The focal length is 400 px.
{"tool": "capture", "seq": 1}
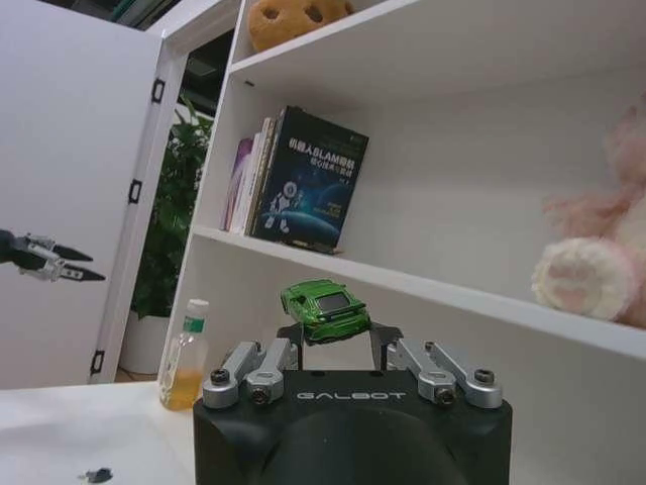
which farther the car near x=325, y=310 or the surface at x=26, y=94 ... The surface at x=26, y=94.
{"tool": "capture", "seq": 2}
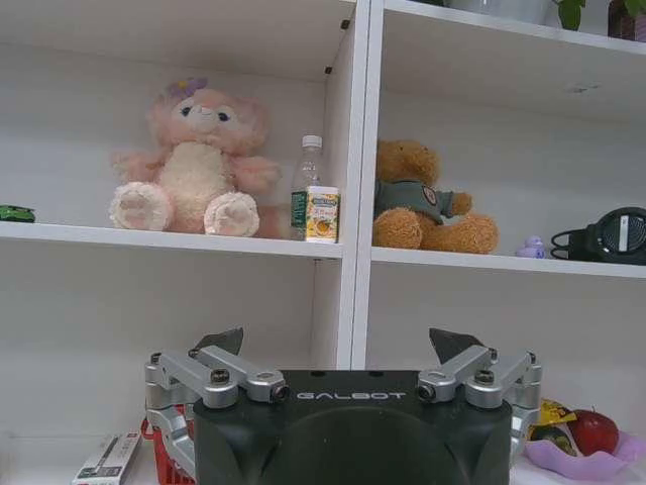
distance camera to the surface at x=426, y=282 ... 0.776 m.
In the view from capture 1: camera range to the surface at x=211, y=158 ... 0.834 m.
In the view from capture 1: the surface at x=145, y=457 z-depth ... 0.552 m.
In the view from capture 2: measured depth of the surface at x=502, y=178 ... 0.818 m.
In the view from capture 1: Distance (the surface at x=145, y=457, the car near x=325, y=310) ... 0.498 m.
